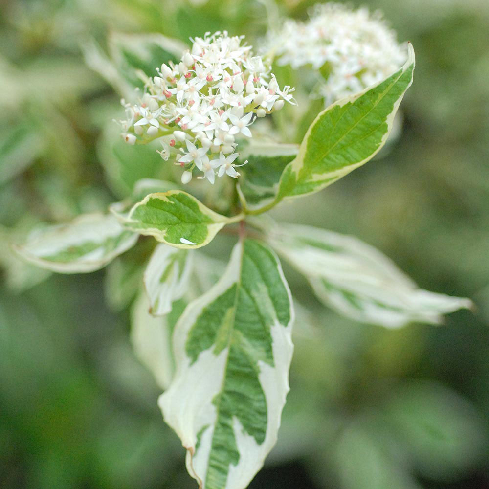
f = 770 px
Depth of the green leaf at pixel (359,278) from the viewer? (Unit: mm)

228

